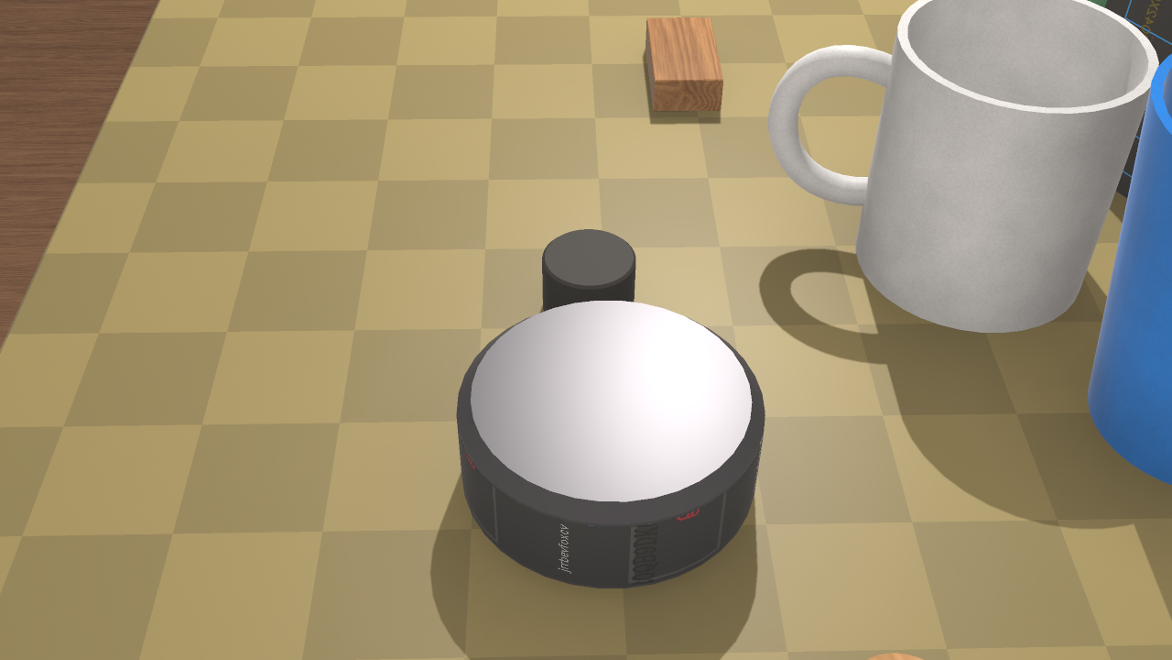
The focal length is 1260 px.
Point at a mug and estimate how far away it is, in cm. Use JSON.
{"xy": [979, 166], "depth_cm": 37.7}
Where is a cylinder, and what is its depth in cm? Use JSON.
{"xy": [587, 269], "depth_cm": 40.6}
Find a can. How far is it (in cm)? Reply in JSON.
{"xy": [610, 443], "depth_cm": 33.2}
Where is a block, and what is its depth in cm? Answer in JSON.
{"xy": [683, 64], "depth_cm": 51.2}
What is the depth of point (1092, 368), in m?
0.392
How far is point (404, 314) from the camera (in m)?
0.421
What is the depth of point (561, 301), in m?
0.406
